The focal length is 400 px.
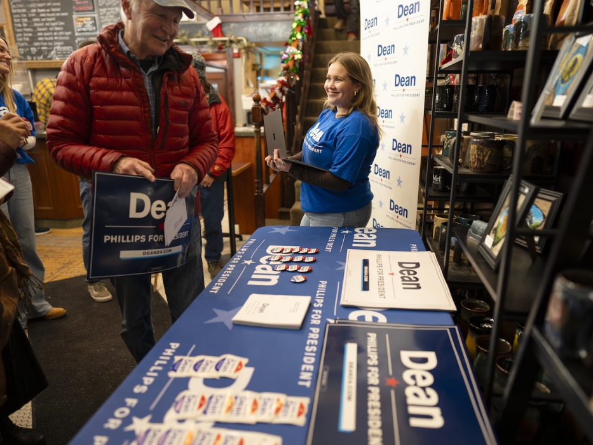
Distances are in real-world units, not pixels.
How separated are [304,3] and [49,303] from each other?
4149mm

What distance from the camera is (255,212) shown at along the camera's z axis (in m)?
3.79

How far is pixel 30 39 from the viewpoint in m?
7.16

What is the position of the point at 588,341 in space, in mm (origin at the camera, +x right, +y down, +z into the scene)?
(397, 161, 534)

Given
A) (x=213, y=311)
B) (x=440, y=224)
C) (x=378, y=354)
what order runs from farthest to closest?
(x=440, y=224)
(x=213, y=311)
(x=378, y=354)

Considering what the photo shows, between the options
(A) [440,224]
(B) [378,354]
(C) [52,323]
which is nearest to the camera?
(B) [378,354]

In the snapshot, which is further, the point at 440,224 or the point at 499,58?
the point at 440,224

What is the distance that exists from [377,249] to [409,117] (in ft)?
4.62

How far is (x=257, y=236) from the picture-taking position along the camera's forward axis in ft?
5.73

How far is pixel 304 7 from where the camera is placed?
4768 millimetres

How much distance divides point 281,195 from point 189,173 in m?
3.20

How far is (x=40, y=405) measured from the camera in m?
1.90

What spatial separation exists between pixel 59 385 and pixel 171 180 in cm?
143

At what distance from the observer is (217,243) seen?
3392mm

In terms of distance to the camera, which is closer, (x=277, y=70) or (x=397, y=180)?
(x=397, y=180)

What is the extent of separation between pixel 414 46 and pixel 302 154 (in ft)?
3.57

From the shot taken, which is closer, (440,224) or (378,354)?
(378,354)

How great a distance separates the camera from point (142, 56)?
4.60ft

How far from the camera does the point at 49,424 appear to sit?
178 cm

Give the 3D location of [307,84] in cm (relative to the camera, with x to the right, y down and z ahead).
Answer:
(14, -176, 511)

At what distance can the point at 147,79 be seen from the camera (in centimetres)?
142

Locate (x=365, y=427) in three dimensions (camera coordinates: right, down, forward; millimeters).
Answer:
(121, 361, 700)

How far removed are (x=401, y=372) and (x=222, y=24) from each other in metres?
7.49
